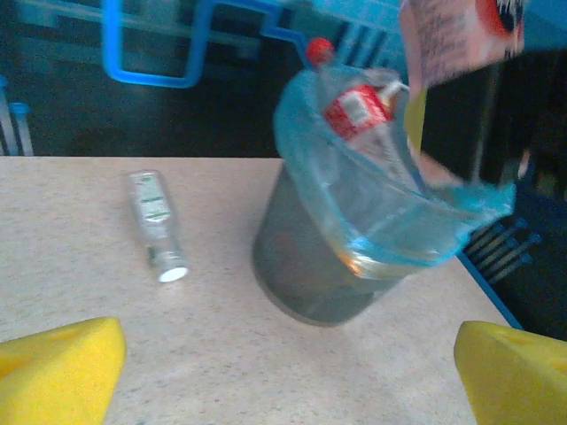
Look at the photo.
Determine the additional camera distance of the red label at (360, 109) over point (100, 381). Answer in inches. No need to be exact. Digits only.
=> 11
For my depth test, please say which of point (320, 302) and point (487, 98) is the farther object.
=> point (320, 302)
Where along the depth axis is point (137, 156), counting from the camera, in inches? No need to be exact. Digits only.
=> 24
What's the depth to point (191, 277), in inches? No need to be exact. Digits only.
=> 19
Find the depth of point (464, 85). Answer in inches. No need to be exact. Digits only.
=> 7
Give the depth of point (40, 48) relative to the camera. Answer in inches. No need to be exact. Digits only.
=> 17
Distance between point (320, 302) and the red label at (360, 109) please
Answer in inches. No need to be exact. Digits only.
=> 10
